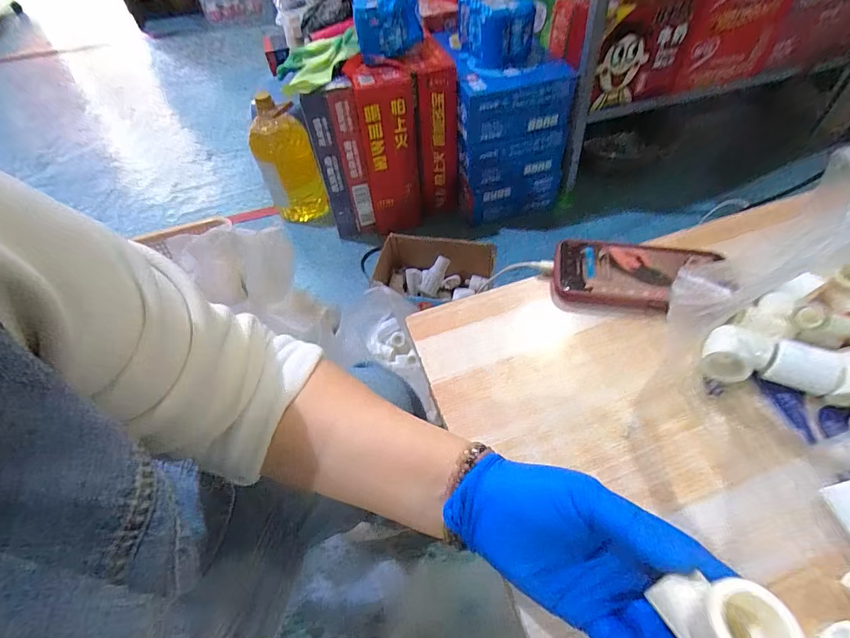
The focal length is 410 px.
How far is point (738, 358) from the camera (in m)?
0.321
